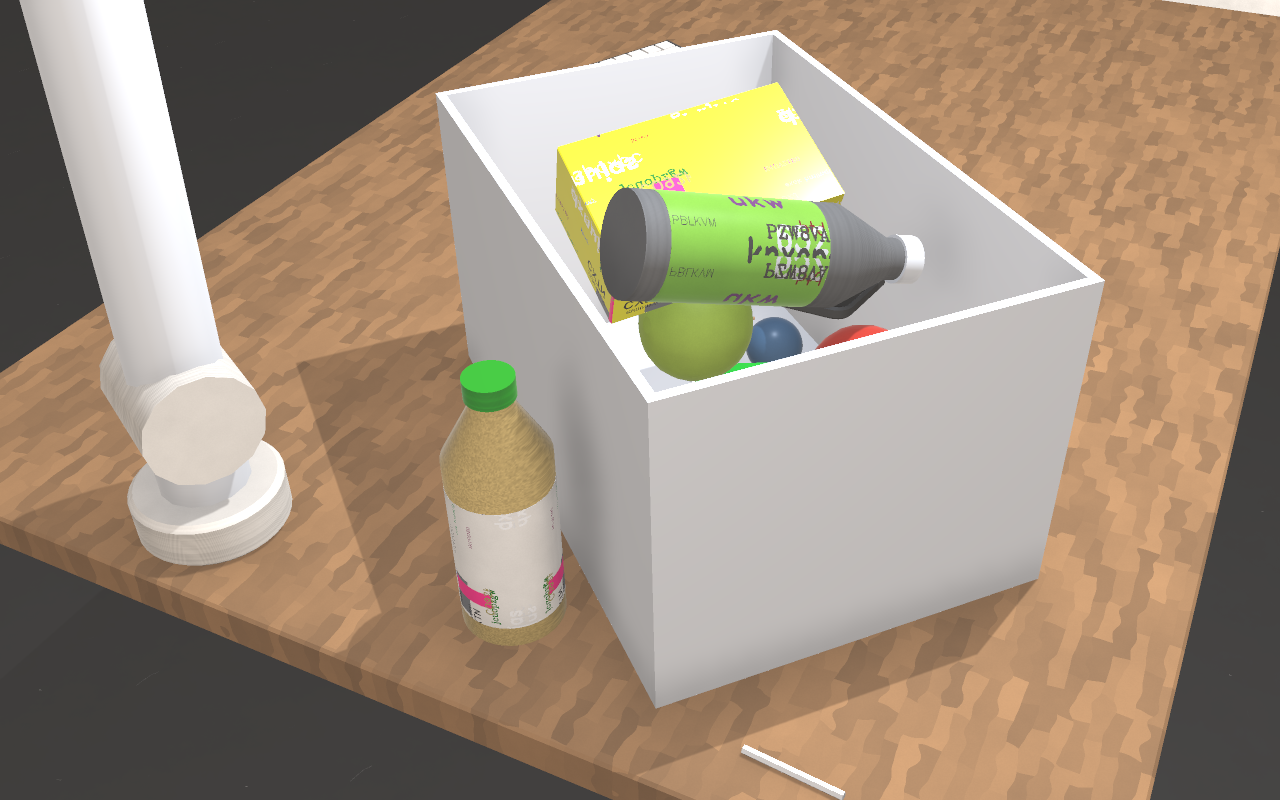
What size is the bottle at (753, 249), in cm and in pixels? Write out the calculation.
Actual span ~ 20.2 cm
Opposite edges: (600, 242), (924, 257)
Span in pixels = sqrt((924 - 600)**2 + (257 - 242)**2) = 324 px
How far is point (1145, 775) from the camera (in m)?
0.71
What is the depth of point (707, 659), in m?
0.74
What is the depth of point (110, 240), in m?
0.73
